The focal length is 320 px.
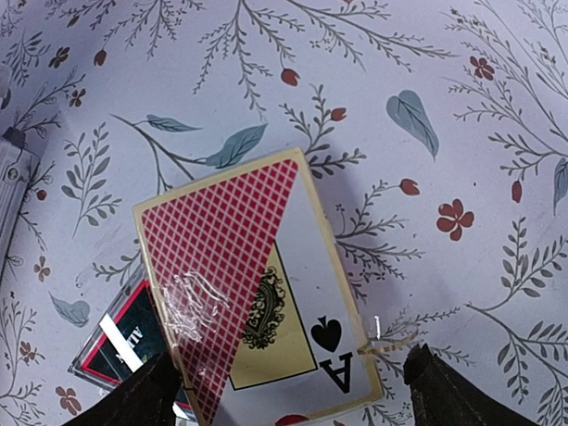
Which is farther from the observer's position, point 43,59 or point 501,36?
point 43,59

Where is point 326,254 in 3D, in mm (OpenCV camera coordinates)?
(13, 13, 97)

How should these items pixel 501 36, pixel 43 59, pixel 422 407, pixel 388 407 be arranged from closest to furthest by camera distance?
pixel 422 407
pixel 388 407
pixel 501 36
pixel 43 59

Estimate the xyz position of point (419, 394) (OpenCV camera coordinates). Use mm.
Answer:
(43, 58, 82)

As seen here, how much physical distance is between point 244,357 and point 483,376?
10.1cm

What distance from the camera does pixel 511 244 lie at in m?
0.112

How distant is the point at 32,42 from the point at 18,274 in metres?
0.163

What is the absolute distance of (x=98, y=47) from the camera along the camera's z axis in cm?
14.5

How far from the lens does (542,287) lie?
107 mm

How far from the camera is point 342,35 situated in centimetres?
13.3

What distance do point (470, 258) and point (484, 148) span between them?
0.049 m

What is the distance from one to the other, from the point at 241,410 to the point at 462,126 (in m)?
0.144

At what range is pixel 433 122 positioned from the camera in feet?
0.402

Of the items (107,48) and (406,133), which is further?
(107,48)

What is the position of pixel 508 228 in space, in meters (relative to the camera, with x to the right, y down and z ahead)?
(0.097, 0.007, 0.113)

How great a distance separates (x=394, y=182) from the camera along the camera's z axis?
120 millimetres

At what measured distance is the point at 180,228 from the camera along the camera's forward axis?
10.3 centimetres

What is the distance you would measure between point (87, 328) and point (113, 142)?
3.46 inches

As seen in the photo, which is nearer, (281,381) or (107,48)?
(281,381)

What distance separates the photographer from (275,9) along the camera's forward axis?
138 millimetres

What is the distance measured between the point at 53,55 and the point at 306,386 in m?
0.229

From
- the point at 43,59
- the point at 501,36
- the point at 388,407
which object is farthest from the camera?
the point at 43,59

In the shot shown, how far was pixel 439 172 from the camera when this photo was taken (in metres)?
0.119
